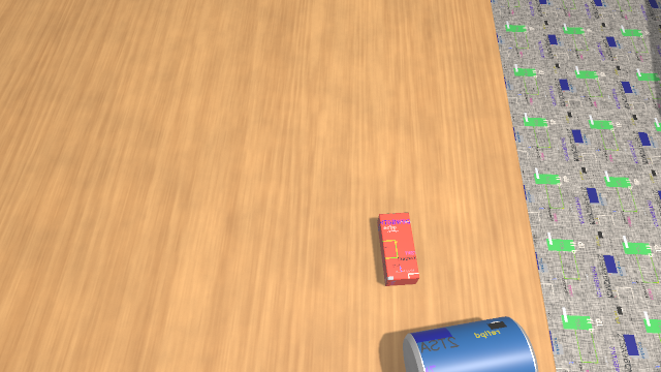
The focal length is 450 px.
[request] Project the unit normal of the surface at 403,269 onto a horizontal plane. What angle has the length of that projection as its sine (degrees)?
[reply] 0
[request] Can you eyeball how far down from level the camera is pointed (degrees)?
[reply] 62
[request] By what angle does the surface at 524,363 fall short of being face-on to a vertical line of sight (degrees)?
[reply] 17
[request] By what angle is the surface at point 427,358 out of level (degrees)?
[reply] 13
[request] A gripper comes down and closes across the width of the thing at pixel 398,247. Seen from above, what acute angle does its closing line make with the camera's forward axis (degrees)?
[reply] 86
